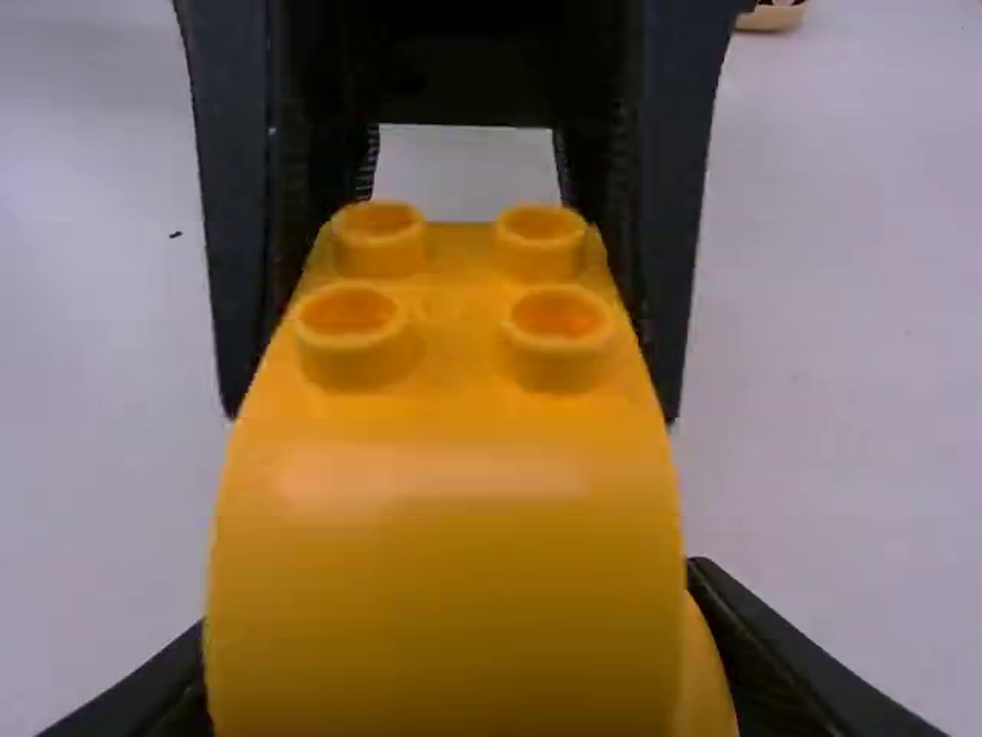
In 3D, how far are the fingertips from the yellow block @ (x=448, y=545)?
Roughly 5.8 centimetres
